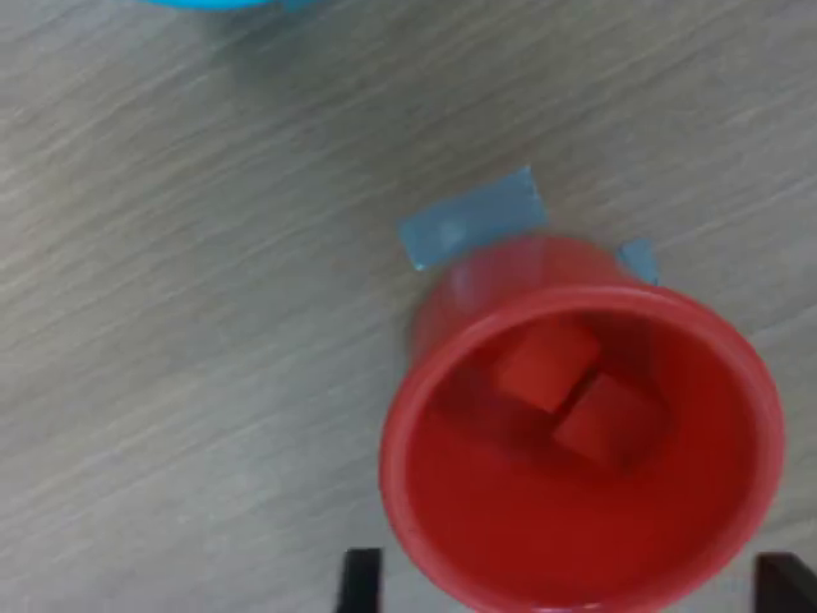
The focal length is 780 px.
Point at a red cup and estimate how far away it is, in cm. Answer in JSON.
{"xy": [512, 522], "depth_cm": 22.9}
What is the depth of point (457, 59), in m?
0.222
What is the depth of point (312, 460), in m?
0.270
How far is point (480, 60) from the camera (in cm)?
22.3
